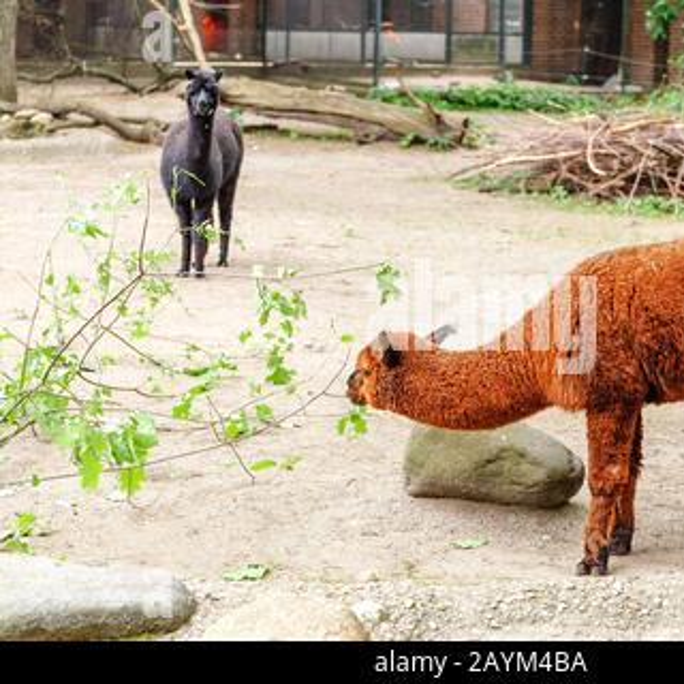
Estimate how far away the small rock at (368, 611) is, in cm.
508.4
